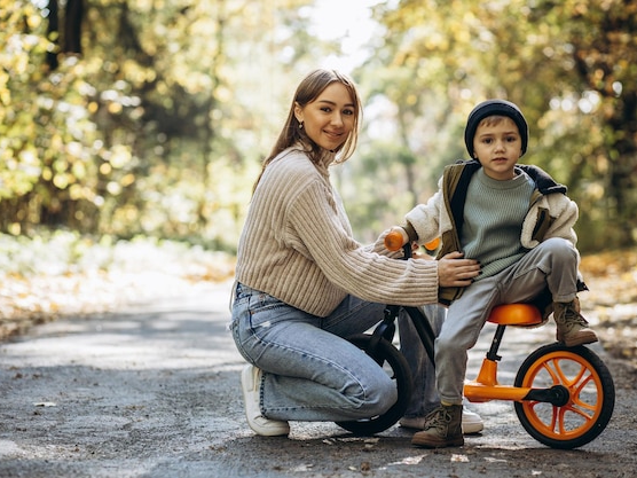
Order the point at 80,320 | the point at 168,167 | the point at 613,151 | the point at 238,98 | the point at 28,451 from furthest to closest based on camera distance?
1. the point at 238,98
2. the point at 168,167
3. the point at 613,151
4. the point at 80,320
5. the point at 28,451

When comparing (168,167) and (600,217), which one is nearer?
(600,217)

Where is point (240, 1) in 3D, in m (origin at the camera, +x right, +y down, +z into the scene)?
(-2.18, -6.58, 24.37)

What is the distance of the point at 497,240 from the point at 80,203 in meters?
17.0

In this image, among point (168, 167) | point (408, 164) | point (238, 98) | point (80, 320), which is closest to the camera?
point (80, 320)

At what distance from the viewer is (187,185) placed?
86.9 ft

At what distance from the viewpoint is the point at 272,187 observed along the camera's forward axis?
405 centimetres

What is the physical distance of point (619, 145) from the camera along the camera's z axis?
18126 mm

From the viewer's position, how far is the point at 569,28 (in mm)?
14957

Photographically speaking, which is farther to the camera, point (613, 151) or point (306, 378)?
point (613, 151)

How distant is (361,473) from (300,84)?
1902mm

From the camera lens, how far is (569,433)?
3.87 metres

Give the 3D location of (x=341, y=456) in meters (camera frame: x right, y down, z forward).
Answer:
(0.10, 0.91, 3.66)

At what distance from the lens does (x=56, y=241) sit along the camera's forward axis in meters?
14.3

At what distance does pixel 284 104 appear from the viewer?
14.7 ft

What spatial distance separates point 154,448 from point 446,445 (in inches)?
49.9

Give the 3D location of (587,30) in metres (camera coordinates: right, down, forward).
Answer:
(4.29, -3.33, 14.04)

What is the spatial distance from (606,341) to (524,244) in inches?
164

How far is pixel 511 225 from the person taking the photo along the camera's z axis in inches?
154

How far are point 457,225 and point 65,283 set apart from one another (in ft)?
28.6

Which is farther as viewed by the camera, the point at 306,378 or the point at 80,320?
the point at 80,320

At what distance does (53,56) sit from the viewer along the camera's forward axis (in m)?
16.1

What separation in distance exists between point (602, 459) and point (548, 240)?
3.08 ft
